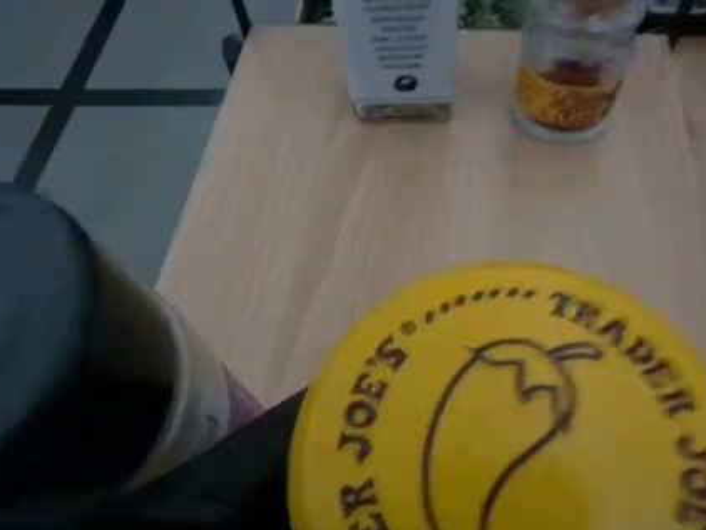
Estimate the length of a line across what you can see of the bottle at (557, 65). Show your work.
Actual size ≈ 3.8 cm
Edge pixels: (519, 61), (623, 74)
Apparent size = √((623 - 519)² + (74 - 61)²) = 105 px
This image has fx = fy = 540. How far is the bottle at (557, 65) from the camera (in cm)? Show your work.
Depth = focal length × actual size / apparent size = 540 × 3.8 / 105 = 19.5 cm
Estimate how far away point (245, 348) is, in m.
0.163
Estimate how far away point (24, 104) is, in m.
1.624
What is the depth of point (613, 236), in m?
0.181
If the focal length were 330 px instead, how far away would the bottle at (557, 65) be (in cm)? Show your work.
Depth = focal length × actual size / apparent size = 330 × 3.8 / 105 = 11.9 cm
